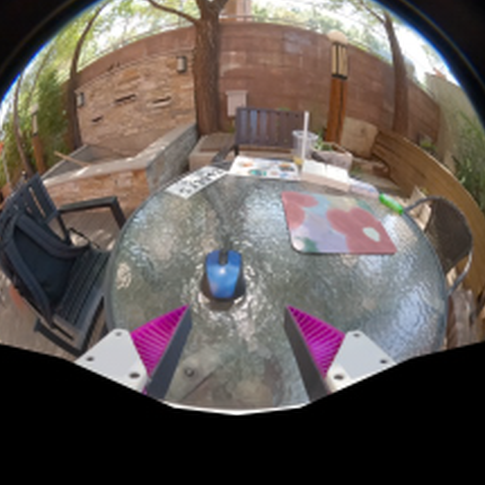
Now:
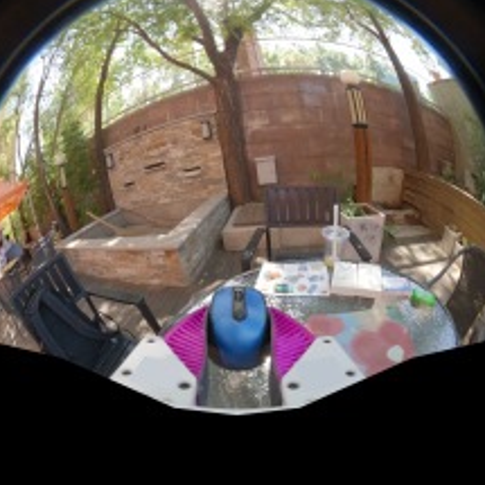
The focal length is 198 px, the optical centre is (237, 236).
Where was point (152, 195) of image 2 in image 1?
[119, 127]
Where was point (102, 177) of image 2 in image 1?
[71, 116]
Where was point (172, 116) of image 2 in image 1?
[148, 52]
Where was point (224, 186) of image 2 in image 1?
[192, 116]
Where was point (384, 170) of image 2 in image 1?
[357, 122]
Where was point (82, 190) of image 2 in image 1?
[51, 132]
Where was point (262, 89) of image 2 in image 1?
[245, 33]
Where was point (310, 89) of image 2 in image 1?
[294, 39]
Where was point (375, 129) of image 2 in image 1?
[355, 86]
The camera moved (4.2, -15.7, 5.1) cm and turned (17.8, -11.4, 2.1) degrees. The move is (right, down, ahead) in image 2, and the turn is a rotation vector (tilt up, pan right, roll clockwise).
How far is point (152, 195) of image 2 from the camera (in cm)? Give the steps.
Same point in image 1: (119, 127)
Lens distortion: too large to triangulate
Depth ≈ 349.2 cm
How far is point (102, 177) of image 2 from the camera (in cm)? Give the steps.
Same point in image 1: (71, 116)
Lens distortion: too large to triangulate
Depth ≈ 339.1 cm
